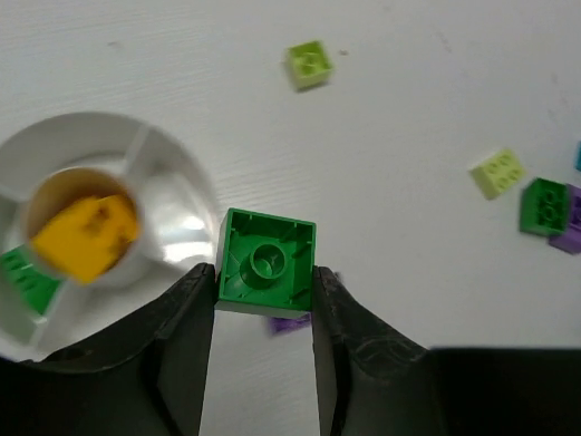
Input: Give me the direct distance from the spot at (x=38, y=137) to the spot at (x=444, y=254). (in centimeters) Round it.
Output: 33 centimeters
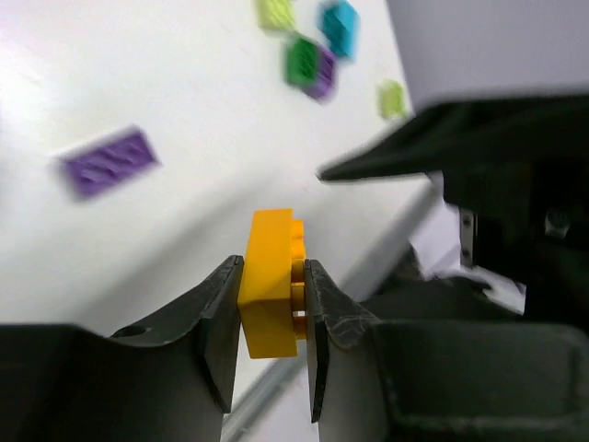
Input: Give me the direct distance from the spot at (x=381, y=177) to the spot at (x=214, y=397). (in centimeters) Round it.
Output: 10 centimeters
